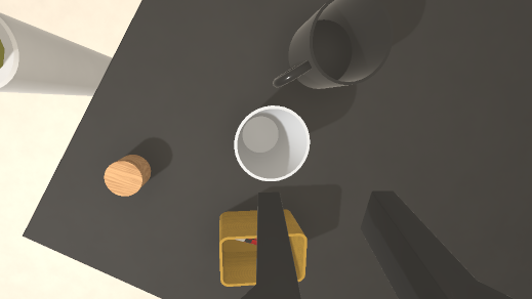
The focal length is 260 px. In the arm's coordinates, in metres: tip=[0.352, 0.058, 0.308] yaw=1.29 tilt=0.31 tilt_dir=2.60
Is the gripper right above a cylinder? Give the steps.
Cylinder: pixel (127, 175)
Where the gripper would land: (248, 130)
Gap right in the picture ~ -0.146 m
Gap up in the picture ~ -0.046 m
Picture right, in the arm's axes = (cos(yaw), sin(yaw)) = (cos(1.29), sin(1.29)) = (0.277, 0.961)
Picture up, in the arm's axes = (-sin(yaw), cos(yaw)) = (-0.961, 0.277)
Move = gap right * picture right + gap up * picture up = -0.146 * (0.277, 0.961) + (-0.046) * (-0.961, 0.277) = (0.004, -0.153) m
Goal = tip + move = (0.352, 0.058) + (0.004, -0.153) = (0.356, -0.095) m
Distance to move = sqrt(0.004**2 + (-0.153)**2) = 0.153 m
Lined up (within 0.02 m)? 0.153 >= 0.02, so no
